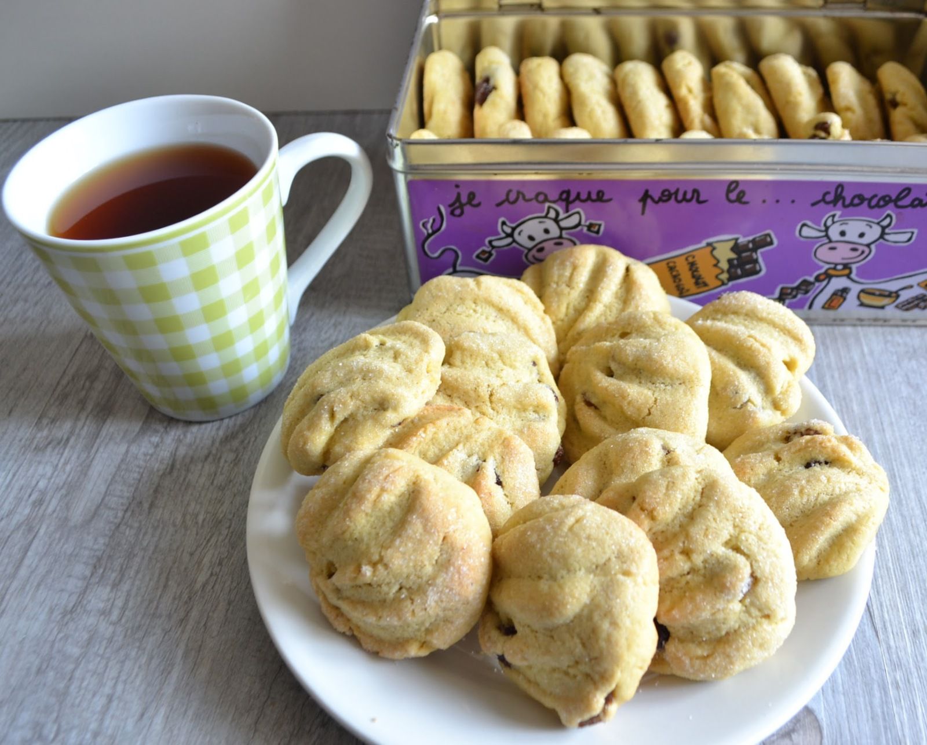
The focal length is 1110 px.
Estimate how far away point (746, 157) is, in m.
0.381
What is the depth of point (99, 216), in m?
0.360
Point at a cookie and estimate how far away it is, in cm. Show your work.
Location: (572, 607)
Endpoints: (563, 498), (581, 726)
Size in the image = √((581 - 563)² + (726 - 498)²) = 229 px
Actual size ≈ 5.9 cm
Depth = focal length × actual size / size in the image = 1110 × 5.9 / 229 = 28.6 cm
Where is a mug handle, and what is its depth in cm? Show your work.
Location: (338, 217)
Endpoints: (290, 325), (335, 134)
Size in the image = √((335 - 290)² + (325 - 134)²) = 196 px
Actual size ≈ 7.1 cm
Depth = focal length × actual size / size in the image = 1110 × 7.1 / 196 = 40.2 cm
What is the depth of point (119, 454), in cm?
39.5
